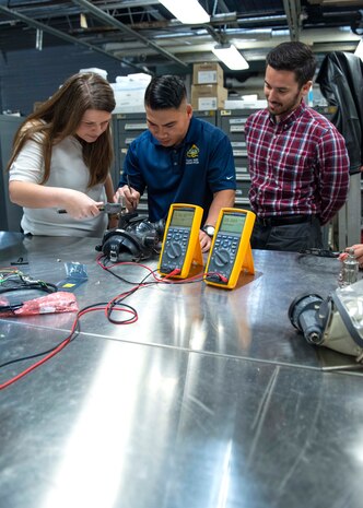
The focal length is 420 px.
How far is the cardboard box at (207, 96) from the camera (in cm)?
388.1
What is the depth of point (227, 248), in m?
1.149
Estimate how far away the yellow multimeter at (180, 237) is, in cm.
122.9
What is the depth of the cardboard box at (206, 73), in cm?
393.0
